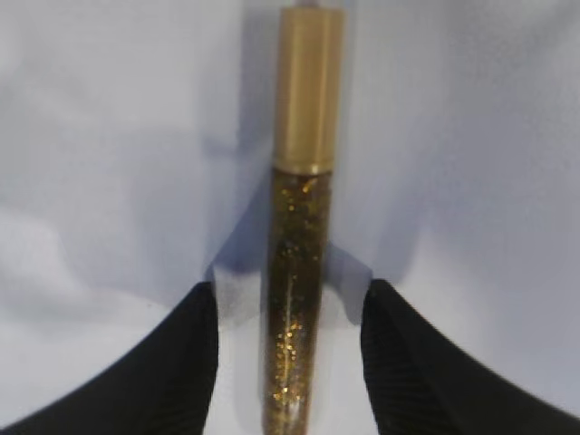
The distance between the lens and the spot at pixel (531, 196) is 110 mm.
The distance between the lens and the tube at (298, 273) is 106 mm.
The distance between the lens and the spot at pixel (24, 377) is 136 mm.
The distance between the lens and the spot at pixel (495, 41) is 94 mm.
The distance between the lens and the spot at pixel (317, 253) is 106 mm.
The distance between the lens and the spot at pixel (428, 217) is 112 mm.
